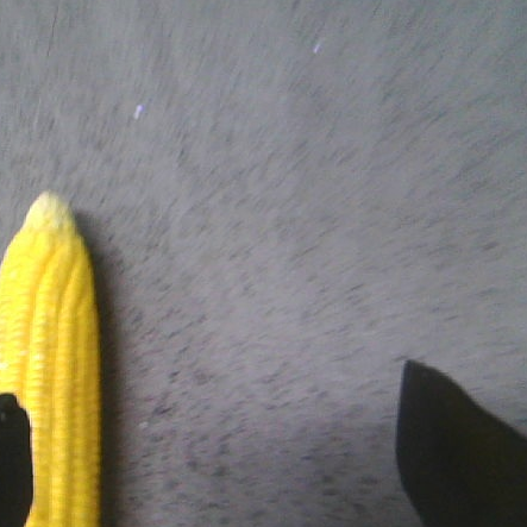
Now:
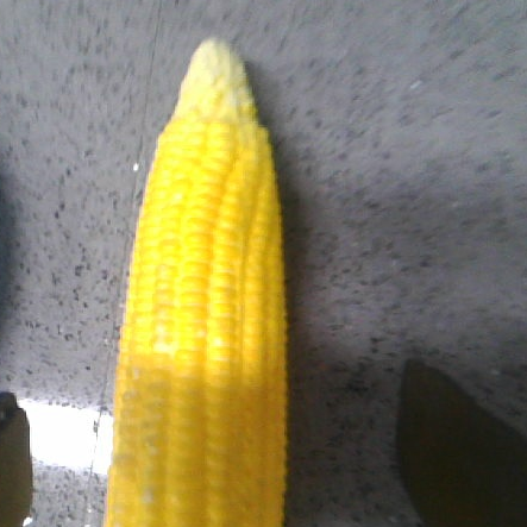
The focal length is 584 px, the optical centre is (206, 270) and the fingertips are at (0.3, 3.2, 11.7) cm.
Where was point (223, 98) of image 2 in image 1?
[49, 220]
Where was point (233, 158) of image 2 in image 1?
[53, 250]
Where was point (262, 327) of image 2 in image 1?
[72, 350]
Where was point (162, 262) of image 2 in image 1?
[0, 315]
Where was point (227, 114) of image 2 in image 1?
[51, 229]
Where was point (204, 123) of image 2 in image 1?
[34, 234]
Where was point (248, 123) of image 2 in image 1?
[66, 233]
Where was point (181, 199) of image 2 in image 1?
[15, 276]
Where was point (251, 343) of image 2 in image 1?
[63, 358]
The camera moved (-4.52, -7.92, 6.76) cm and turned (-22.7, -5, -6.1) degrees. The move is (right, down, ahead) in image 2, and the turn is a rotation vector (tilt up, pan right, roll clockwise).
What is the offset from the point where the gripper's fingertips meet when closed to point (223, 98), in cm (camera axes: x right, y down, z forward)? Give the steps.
Match in image 1: (49, 220)
Lens distortion: small
With the camera's turn undone = (49, 220) rotated by (22.7, 5, 6.1) degrees = (107, -48)
Parallax in y = -48 - 98 = -146 px
Pixels from centre = -48 - 270 = -318 px
Depth = (focal length × move down - pixels from centre × move ahead) / parallax = (584 × (-7.92) - (-318) × 6.76) / (-146) = (-4625.28 - (-2149.68)) / (-146) = -2475.6 / (-146) = 17.0 cm
Right of the camera = (x - centre x) × depth / focal length = (223 - 206) × 17.0 / 584 = 0.5 cm
Down from the camera = (y - centre y) × depth / focal length = (98 - 270) × 17.0 / 584 = -5.0 cm
Offset = (right, down, depth) - fingertips = (0.5, -5.0, 17.0) - (0.3, 3.2, 11.7) = (0.2, -8.2, 5.3) cm
Between the fingers? no
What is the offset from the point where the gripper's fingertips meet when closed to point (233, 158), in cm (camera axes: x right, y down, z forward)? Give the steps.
Match in image 1: (53, 250)
Lens distortion: small
With the camera's turn undone = (53, 250) rotated by (22.7, 5, 6.1) degrees = (110, -11)
Parallax in y = -11 - 158 = -169 px
Pixels from centre = -11 - 270 = -281 px
Depth = (focal length × move down - pixels from centre × move ahead) / parallax = (584 × (-7.92) - (-281) × 6.76) / (-169) = (-4625.28 - (-1899.56)) / (-169) = -2725.72 / (-169) = 16.1 cm
Right of the camera = (x - centre x) × depth / focal length = (233 - 206) × 16.1 / 584 = 0.7 cm
Down from the camera = (y - centre y) × depth / focal length = (158 - 270) × 16.1 / 584 = -3.1 cm
Offset = (right, down, depth) - fingertips = (0.7, -3.1, 16.1) - (0.3, 3.2, 11.7) = (0.4, -6.3, 4.4) cm
Between the fingers? no
